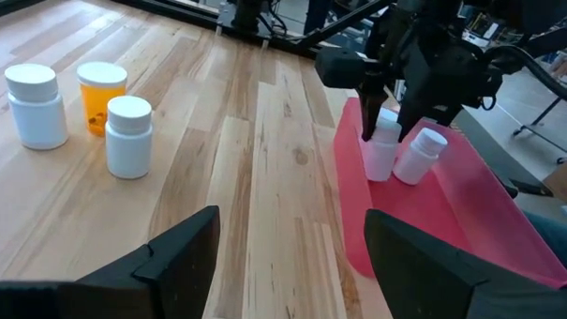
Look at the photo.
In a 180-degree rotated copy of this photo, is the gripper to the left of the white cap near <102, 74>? Yes
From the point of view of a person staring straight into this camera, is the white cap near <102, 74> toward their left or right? Right
